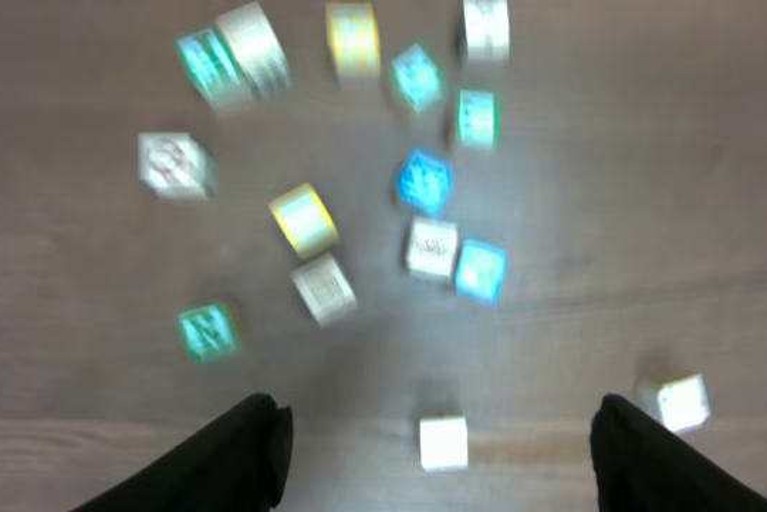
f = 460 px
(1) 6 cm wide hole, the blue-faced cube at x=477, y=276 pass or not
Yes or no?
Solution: yes
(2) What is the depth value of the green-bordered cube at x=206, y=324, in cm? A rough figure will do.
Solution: roughly 29 cm
